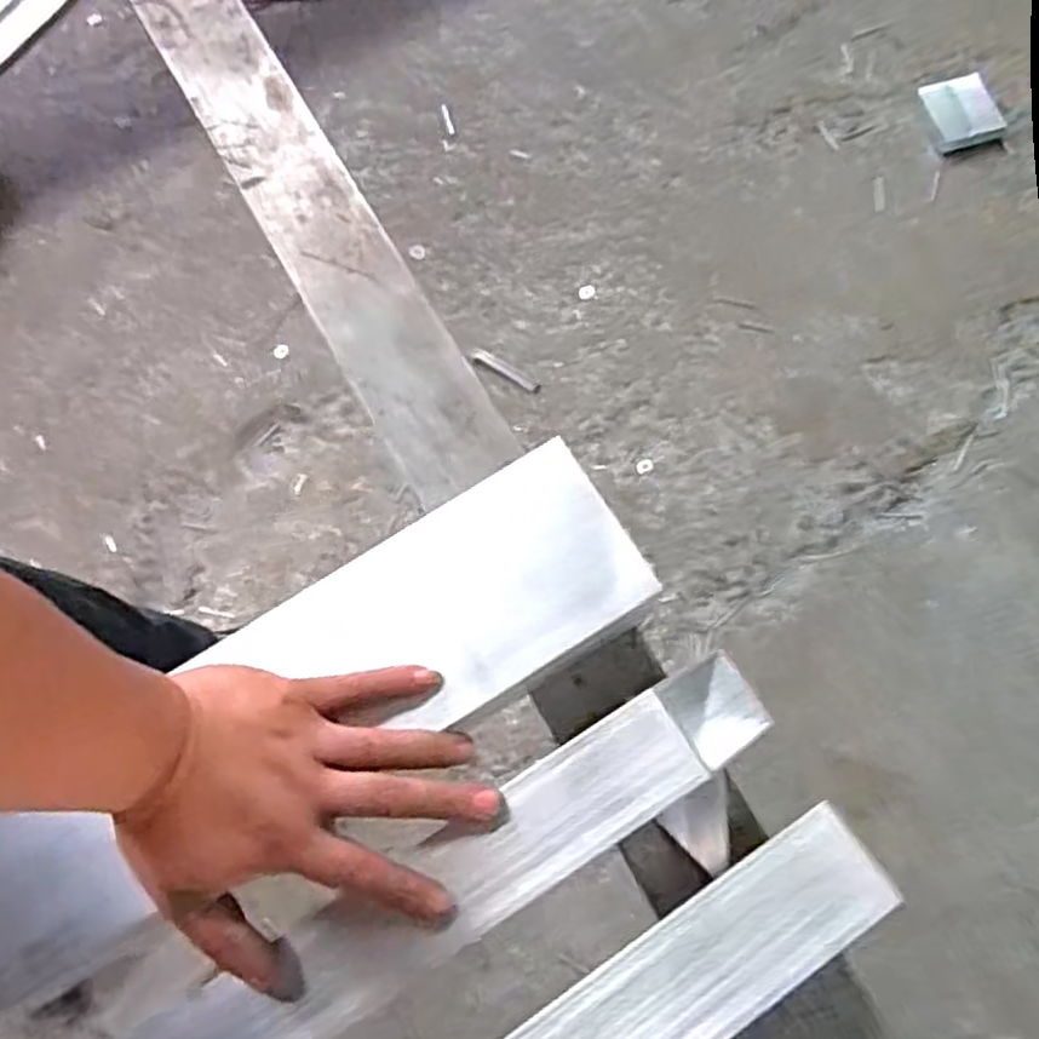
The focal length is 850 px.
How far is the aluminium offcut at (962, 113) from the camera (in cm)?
113.0
